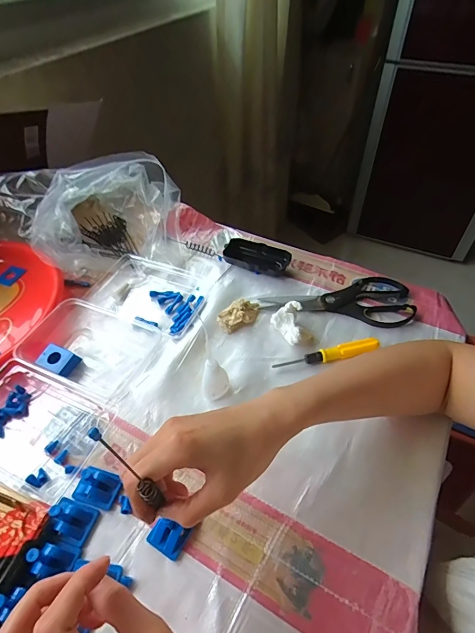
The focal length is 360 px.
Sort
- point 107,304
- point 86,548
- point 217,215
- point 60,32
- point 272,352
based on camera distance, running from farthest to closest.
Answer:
1. point 217,215
2. point 60,32
3. point 107,304
4. point 272,352
5. point 86,548

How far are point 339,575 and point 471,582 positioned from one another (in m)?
0.123

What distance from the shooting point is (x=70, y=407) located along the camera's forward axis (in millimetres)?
442

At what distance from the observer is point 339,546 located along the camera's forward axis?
33.9cm

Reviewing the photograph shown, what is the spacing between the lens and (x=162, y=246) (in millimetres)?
639

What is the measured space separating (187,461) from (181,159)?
1.586 m

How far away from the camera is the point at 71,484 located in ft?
1.268

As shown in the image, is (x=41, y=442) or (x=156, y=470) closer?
(x=156, y=470)

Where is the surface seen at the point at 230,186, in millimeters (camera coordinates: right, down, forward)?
(-30, -591, 1649)

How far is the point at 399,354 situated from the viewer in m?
0.387

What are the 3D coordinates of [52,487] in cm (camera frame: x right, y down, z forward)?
(-19.6, 18.1, 38.5)

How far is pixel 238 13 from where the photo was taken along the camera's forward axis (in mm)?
1106

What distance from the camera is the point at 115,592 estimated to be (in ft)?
0.740

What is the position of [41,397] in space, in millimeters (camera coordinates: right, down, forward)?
(-246, 101, 456)

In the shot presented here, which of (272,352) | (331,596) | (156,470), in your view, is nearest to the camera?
(156,470)

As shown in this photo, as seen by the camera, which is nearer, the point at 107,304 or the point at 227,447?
the point at 227,447

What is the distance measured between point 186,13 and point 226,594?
1.461 meters

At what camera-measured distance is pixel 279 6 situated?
3.853 ft

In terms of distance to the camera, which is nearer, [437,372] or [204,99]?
[437,372]

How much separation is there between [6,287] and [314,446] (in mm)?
538

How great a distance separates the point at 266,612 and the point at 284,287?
1.338 ft

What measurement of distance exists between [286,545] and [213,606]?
80 mm

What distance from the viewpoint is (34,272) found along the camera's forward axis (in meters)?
0.606
